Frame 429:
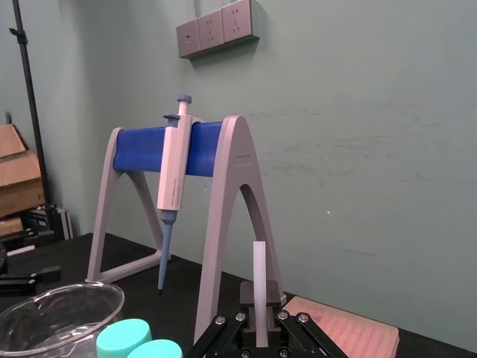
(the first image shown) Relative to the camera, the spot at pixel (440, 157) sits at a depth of 0.54 m.
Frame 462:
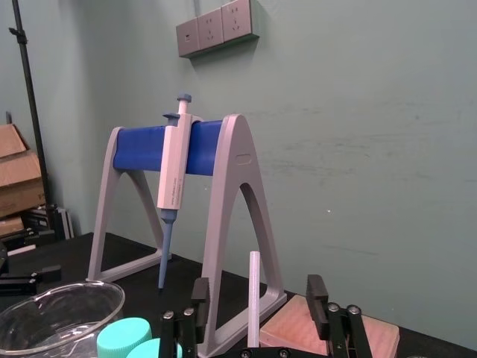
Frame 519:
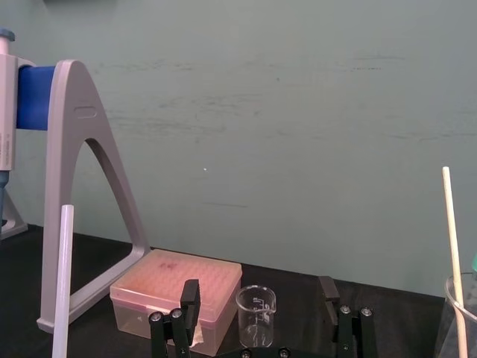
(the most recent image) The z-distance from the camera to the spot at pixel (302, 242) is 0.69 m.
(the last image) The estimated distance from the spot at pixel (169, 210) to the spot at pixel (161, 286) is 0.49 m.
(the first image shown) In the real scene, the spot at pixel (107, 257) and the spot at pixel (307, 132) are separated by 0.53 m, point to point.
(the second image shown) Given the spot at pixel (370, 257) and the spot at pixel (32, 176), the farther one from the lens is the spot at pixel (32, 176).
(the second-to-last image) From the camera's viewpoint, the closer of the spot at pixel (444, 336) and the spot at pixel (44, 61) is the spot at pixel (444, 336).
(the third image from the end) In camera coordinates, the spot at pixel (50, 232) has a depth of 0.40 m.
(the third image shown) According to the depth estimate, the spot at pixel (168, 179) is 0.75 m from the camera.
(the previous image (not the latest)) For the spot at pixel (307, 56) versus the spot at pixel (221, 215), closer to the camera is the spot at pixel (221, 215).
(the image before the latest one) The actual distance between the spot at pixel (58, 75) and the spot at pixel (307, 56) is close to 1.30 m.
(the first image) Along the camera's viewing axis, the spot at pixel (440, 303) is 0.58 m out.
